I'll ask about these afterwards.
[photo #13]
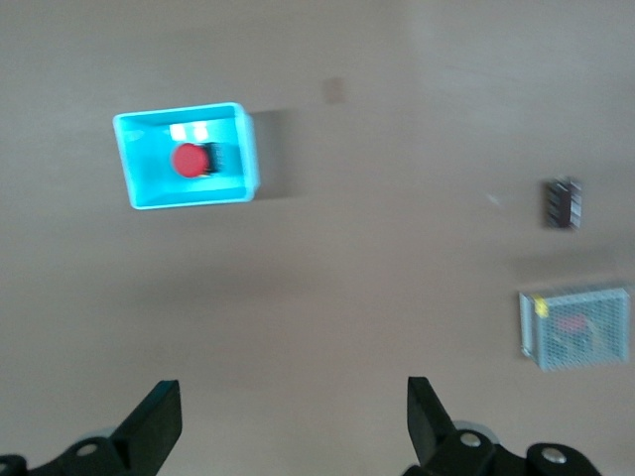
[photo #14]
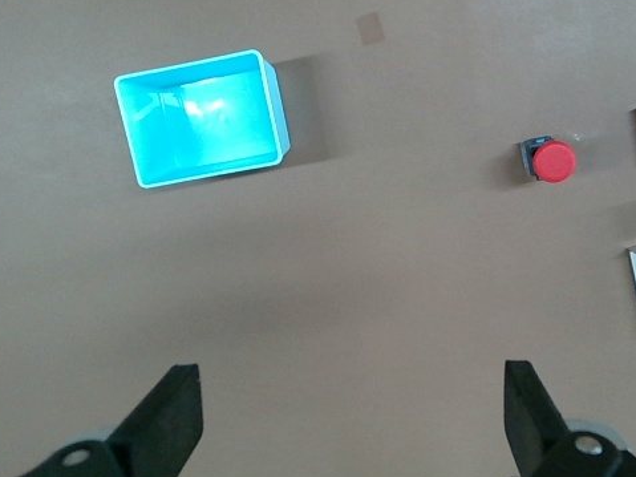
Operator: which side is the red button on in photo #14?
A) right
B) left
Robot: A
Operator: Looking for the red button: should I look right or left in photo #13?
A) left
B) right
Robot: A
